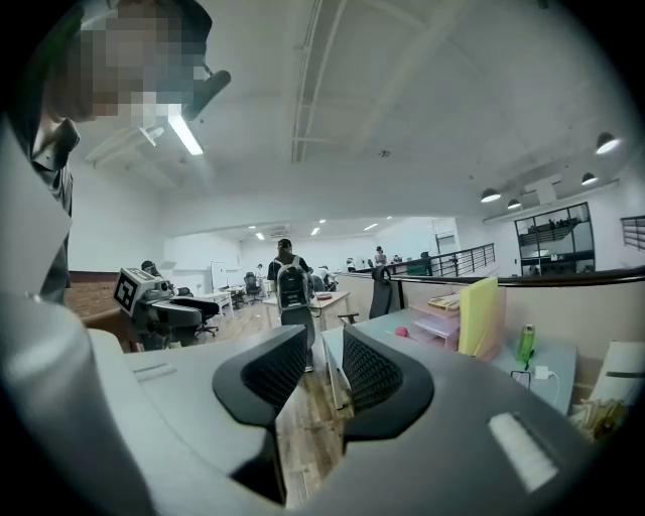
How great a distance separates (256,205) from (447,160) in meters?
4.61

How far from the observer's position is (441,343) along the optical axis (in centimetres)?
50.6

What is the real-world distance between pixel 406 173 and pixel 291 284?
375.3cm

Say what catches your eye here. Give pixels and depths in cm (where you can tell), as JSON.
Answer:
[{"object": "yellow folder", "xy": [480, 317]}, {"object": "backpack", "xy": [292, 283], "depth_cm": 145.0}]

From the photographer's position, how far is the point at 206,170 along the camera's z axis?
2.48 metres

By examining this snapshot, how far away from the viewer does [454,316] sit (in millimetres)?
436

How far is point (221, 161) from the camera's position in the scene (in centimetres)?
240.2

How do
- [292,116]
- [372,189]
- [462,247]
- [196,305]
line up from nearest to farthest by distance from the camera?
[196,305]
[292,116]
[372,189]
[462,247]

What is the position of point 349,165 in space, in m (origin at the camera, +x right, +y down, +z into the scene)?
(0.547, -1.893, 3.010)

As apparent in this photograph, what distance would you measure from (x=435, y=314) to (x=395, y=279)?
928 mm

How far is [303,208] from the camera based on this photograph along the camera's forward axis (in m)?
2.84

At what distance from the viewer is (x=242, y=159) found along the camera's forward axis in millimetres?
2512

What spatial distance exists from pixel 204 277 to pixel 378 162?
18.635 feet

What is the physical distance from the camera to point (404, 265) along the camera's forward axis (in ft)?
11.24

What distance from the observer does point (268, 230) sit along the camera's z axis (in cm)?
509.9

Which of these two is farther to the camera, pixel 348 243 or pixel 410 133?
pixel 348 243

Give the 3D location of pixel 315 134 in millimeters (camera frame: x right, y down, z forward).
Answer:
(-144, -2128, 2324)

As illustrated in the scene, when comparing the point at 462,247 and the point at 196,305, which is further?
the point at 462,247
